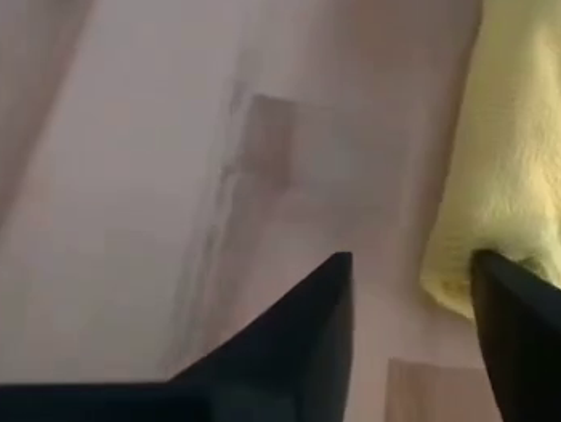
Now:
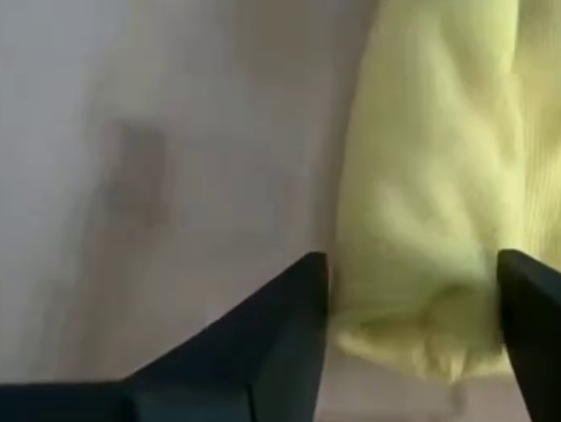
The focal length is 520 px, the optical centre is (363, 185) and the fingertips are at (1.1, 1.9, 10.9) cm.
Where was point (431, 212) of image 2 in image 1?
[521, 194]
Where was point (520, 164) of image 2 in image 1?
out of view
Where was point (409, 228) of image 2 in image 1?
[500, 206]
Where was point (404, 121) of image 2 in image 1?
[506, 114]
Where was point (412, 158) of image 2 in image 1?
[511, 147]
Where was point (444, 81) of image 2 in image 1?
[541, 80]
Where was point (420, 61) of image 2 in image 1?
[521, 60]
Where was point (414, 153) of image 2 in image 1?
[513, 143]
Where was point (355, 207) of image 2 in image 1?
[458, 186]
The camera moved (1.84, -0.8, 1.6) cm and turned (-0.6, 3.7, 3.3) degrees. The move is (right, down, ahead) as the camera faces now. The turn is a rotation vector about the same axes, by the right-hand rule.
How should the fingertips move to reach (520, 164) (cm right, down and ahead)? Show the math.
Match in image 1: out of view, so can't triangulate
Depth ≈ 14.8 cm
Right of the camera = (x − centre x) × depth ÷ focal length = (520 − 363) × 14.8 ÷ 520 = 4.5 cm
Down from the camera = (y − centre y) × depth ÷ focal length = (164 − 185) × 14.8 ÷ 520 = -0.6 cm
From the fingertips = (right, down, depth) − fingertips = (4.5, -0.6, 14.8) − (1.1, 1.9, 10.9) = (3.4, -2.5, 3.9) cm
Between the fingers? no
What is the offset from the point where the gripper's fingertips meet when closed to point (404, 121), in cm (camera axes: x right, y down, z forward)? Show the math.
Match in image 1: (506, 114)
Lens distortion: small
Corrected for the turn = (506, 114) rotated by (0.6, -3.7, -3.3) degrees = (466, 103)
Disparity in x = 466 − 404 = 62 px
Pixels from centre = 466 − 363 = 103 px
Depth = (focal length × move right − pixels from centre × move ahead) ÷ disparity = (520 × 1.84 − 103 × 1.6) ÷ 62 = (956.8 − 164.8) ÷ 62 = 792 ÷ 62 = 12.8 cm
Right of the camera = (x − centre x) × depth ÷ focal length = (404 − 363) × 12.8 ÷ 520 = 1.0 cm
Down from the camera = (y − centre y) × depth ÷ focal length = (121 − 185) × 12.8 ÷ 520 = -1.6 cm
From the fingertips = (right, down, depth) − fingertips = (1.0, -1.6, 12.8) − (1.1, 1.9, 10.9) = (-0.1, -3.5, 1.9) cm
Between the fingers? no
